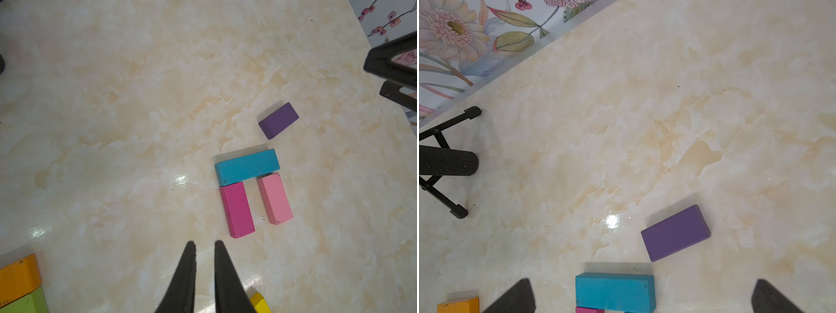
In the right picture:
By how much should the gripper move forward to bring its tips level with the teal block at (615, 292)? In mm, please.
84 mm.
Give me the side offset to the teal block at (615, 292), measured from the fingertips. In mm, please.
It comes to 33 mm to the left.
